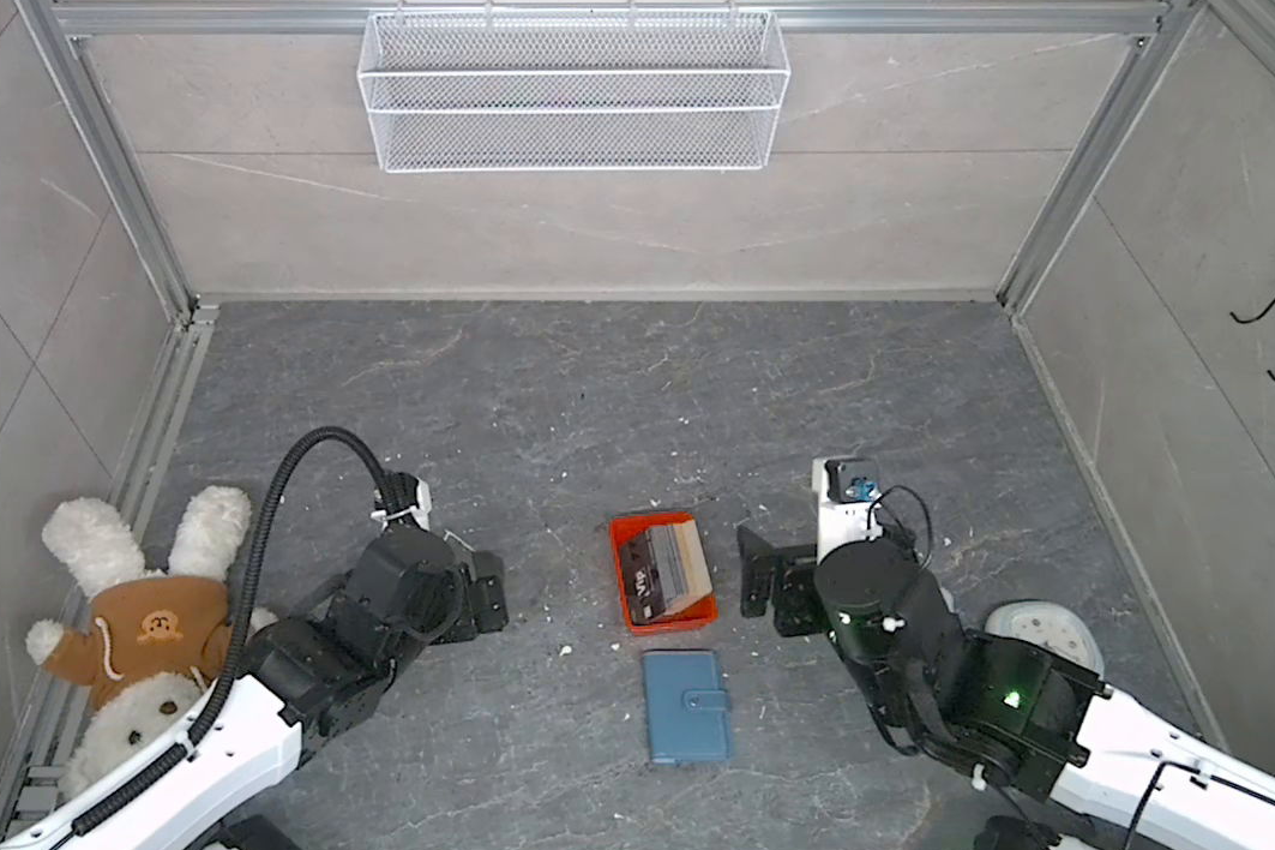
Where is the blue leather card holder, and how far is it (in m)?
(691, 714), 0.855 m
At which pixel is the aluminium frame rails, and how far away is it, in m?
(1143, 13), 0.948 m
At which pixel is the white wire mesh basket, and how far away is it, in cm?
(424, 97), 90.7 cm
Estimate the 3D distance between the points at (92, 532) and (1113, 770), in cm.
87.3
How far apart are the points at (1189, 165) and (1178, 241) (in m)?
0.083
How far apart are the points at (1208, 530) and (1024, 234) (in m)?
0.441
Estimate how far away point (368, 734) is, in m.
0.856
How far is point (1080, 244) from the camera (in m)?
1.167
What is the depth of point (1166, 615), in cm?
99.0
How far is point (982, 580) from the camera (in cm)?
96.3
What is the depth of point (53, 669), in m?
0.803
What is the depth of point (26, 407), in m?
0.910
